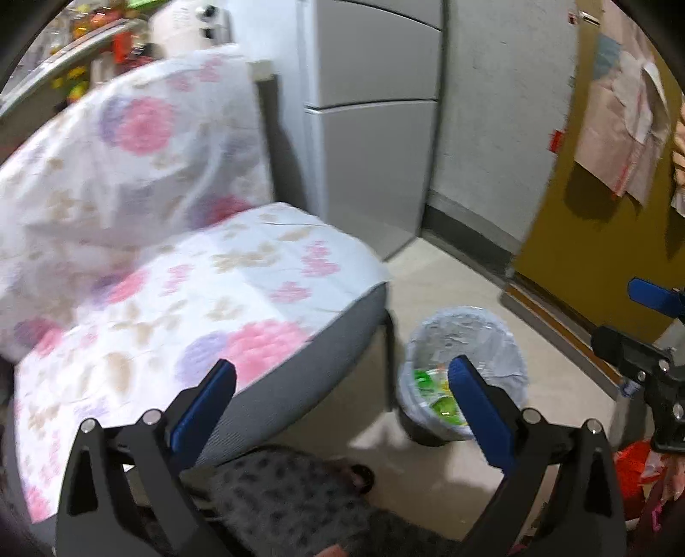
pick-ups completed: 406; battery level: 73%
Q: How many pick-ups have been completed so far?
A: So far, 406 pick-ups have been completed.
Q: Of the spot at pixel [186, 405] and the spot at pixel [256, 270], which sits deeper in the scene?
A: spot at pixel [256, 270]
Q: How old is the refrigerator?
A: Can't tell from the photo.
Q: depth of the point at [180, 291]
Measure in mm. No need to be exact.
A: 332
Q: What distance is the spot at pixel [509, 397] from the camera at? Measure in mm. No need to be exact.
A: 74
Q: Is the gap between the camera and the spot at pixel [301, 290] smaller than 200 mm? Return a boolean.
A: False
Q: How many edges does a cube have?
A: A cube has 12 edges.
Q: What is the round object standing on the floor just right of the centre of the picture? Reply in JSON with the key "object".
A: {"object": "trash bin with a plastic liner"}
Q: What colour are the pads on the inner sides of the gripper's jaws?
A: The pads on the gripper's jaws are blue.
